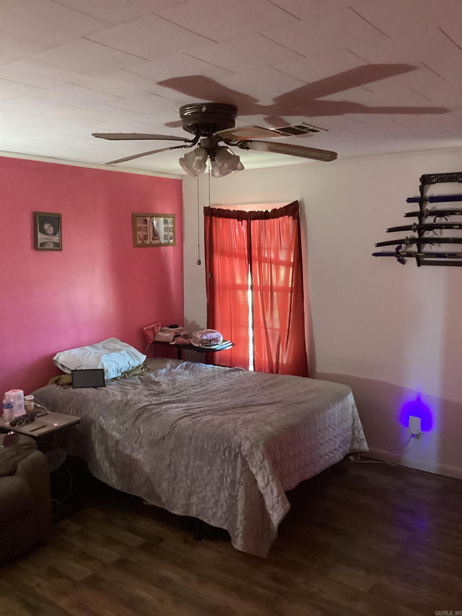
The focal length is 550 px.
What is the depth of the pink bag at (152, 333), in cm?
524.4
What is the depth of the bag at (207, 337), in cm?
505.6
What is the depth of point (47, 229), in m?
4.287
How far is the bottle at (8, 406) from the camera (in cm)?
380.0
